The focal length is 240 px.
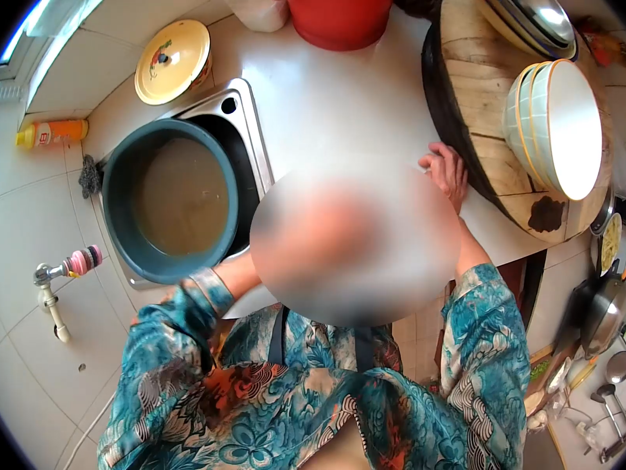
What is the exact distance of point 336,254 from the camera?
0.379m

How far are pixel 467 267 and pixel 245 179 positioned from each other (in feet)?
1.286

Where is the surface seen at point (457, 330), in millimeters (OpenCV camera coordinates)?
(184, 122, 250)

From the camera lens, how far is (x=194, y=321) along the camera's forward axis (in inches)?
10.27

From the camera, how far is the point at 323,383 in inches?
8.49

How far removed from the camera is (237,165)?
41.1cm

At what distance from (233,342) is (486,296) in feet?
1.368

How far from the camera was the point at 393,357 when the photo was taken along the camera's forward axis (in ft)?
1.296

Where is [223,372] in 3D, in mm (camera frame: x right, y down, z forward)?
(-92, 138, 203)

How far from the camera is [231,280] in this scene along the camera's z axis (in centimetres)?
30.8

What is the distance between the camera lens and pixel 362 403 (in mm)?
190

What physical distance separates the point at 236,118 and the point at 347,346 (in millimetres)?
413

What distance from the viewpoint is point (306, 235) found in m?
0.367

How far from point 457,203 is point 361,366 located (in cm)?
28.8

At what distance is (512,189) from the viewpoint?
0.234 meters

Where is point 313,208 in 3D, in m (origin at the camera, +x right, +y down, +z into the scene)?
(0.000, -0.040, 0.366)
